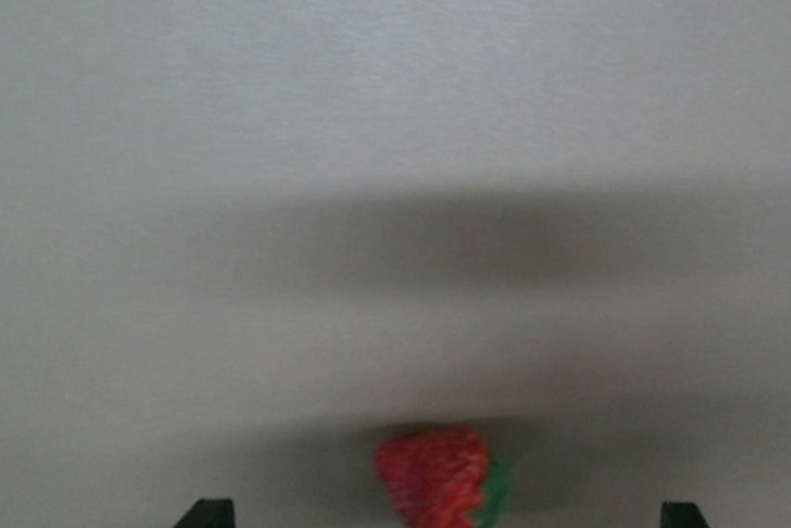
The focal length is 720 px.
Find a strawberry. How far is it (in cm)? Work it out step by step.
Location: (445, 482)
Endpoints: (397, 508), (492, 458)
Size in pixels = √((492 − 397)² + (508 − 458)²) = 107 px
Actual size ≈ 3.0 cm
Distance = focal length × actual size ÷ size in pixels = 720 × 3.0 ÷ 107 = 20.2 cm
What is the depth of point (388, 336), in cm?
21.6
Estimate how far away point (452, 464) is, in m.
0.200
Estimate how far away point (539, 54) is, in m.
0.204
